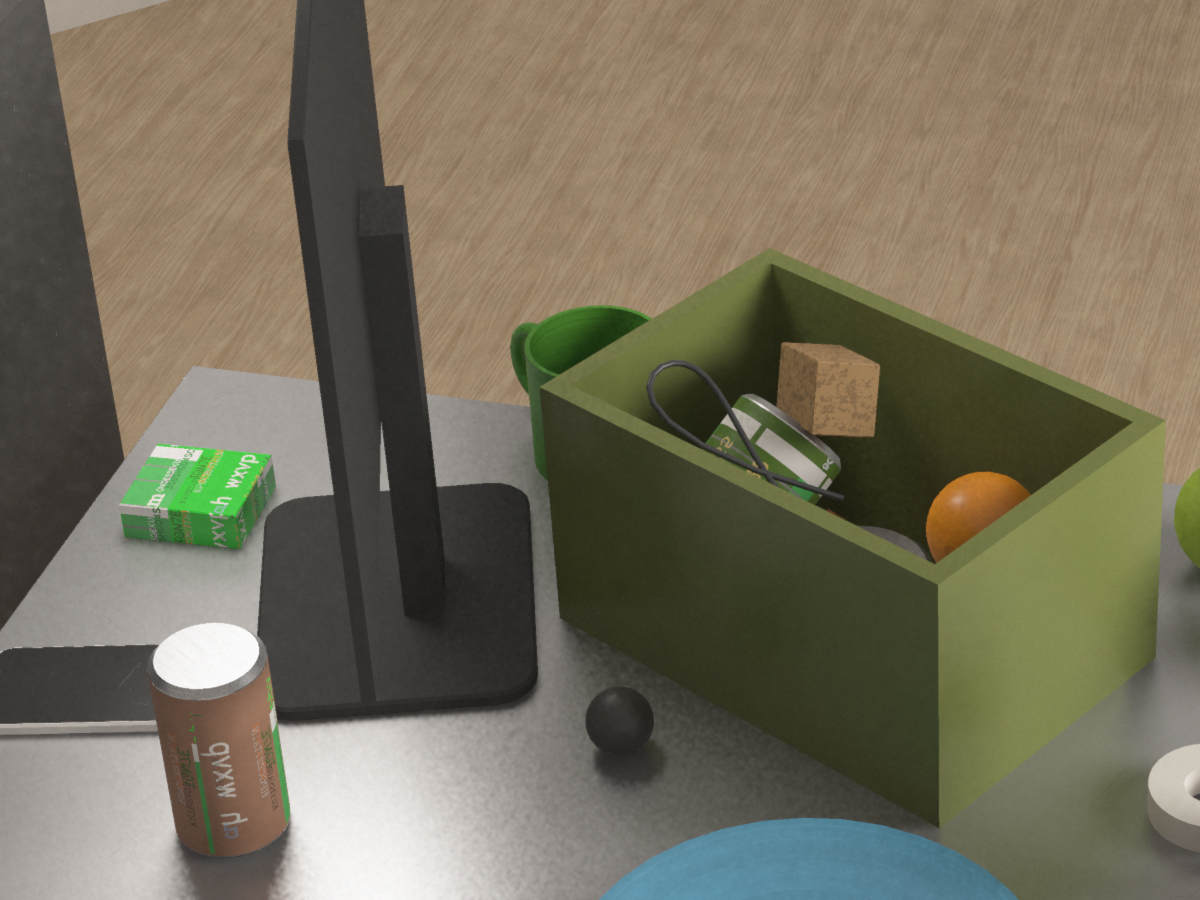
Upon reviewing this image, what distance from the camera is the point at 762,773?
74.17 inches

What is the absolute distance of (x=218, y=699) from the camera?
178.4cm

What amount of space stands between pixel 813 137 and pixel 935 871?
2685mm

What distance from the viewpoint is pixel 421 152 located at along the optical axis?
14.505 ft

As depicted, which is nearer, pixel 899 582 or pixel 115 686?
pixel 899 582

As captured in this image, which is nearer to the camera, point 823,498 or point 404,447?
point 404,447

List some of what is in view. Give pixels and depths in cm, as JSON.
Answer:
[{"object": "ball", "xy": [619, 721], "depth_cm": 188.0}, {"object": "monitor", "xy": [367, 381], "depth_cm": 185.9}]

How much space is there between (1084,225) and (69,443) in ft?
7.032

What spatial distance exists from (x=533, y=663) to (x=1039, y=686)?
30.7cm

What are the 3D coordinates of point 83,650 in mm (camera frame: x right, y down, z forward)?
(-315, 122, 2006)

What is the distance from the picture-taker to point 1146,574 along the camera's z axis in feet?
6.242

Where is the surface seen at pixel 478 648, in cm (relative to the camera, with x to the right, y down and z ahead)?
(-7.3, 11.9, 198.0)

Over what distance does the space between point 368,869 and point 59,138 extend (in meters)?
0.619

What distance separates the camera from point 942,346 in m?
1.939

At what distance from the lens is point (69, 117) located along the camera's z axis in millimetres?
4565

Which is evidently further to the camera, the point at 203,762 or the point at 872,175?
the point at 872,175

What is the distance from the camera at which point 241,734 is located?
1803mm

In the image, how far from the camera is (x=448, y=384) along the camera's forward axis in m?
3.948
